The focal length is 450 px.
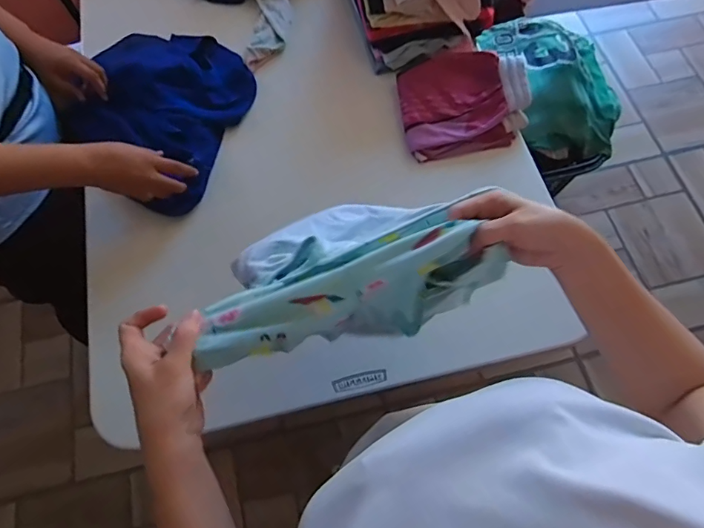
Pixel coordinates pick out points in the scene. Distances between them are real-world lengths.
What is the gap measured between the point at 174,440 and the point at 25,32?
742mm

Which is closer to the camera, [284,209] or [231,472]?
[284,209]

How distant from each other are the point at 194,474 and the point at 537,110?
41.53 inches

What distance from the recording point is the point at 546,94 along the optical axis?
1.062m

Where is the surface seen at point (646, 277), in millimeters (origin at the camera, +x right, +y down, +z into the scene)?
(963, 45, 1509)

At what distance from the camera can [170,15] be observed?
2.900 feet

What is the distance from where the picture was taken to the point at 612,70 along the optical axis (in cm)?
181.4

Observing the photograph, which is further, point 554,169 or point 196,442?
point 554,169

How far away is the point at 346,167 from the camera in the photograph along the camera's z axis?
0.722 m

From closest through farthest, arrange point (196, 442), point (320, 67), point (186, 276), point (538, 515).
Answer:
1. point (538, 515)
2. point (196, 442)
3. point (186, 276)
4. point (320, 67)

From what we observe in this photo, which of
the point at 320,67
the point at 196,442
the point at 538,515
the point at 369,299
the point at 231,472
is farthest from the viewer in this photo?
the point at 231,472

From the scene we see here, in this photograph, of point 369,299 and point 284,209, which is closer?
point 369,299

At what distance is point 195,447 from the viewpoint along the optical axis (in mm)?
338

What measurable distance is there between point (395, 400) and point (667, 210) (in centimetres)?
115.0

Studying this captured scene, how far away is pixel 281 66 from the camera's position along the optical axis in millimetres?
802

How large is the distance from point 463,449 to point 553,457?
4.8 centimetres

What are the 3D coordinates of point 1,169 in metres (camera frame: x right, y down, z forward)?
(-0.428, -0.115, 0.535)

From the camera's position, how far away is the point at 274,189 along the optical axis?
72.1cm

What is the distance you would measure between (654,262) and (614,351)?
134.6 centimetres

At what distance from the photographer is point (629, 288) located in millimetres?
400

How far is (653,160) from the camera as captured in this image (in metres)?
1.657

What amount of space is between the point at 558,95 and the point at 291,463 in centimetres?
117.6

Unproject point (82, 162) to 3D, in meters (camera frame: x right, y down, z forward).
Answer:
(-0.360, -0.135, 0.588)
